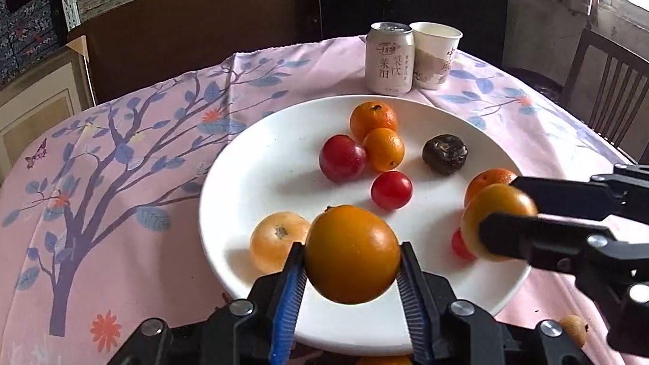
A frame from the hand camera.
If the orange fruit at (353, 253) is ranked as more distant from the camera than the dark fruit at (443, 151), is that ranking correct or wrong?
wrong
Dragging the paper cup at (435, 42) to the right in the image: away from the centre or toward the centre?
away from the centre
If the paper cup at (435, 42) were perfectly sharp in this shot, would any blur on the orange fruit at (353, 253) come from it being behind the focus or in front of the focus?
in front of the focus
